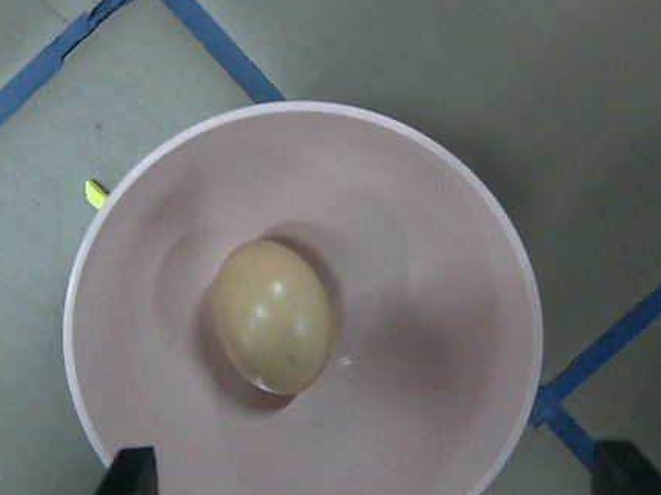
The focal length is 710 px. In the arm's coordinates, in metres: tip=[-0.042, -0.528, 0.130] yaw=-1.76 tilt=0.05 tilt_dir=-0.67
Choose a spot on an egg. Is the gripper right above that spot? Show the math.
Egg: at (271, 306)
Going straight down, the gripper lands at: (340, 332)
Offset right in the picture ≈ -0.026 m
Offset up in the picture ≈ 0.016 m
Picture right, in the arm's axes = (cos(yaw), sin(yaw)) = (cos(-1.76), sin(-1.76)) = (-0.188, -0.982)
Picture up, in the arm's axes = (-sin(yaw), cos(yaw)) = (0.982, -0.188)
Move = offset right · picture right + offset up · picture up = -0.026 · (-0.188, -0.982) + 0.016 · (0.982, -0.188) = (0.021, 0.023) m
New position = tip + move = (-0.042, -0.528) + (0.021, 0.023) = (-0.021, -0.505) m
Distance to move = √(0.021² + 0.023²) = 0.031 m
Lined up (within 0.02 m)? 0.031 ≥ 0.02, so no
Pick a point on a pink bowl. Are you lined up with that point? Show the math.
Pink bowl: at (335, 475)
Going straight down, the gripper lands at: (340, 332)
Offset right in the picture ≈ -0.004 m
Offset up in the picture ≈ -0.045 m
Picture right, in the arm's axes = (cos(yaw), sin(yaw)) = (cos(-1.76), sin(-1.76)) = (-0.188, -0.982)
Picture up, in the arm's axes = (-sin(yaw), cos(yaw)) = (0.982, -0.188)
Move = offset right · picture right + offset up · picture up = -0.004 · (-0.188, -0.982) + (-0.045) · (0.982, -0.188) = (-0.043, 0.012) m
New position = tip + move = (-0.042, -0.528) + (-0.043, 0.012) = (-0.085, -0.516) m
Distance to move = √((-0.043)² + 0.012²) = 0.045 m
Lined up (within 0.02 m)? 0.045 ≥ 0.02, so no
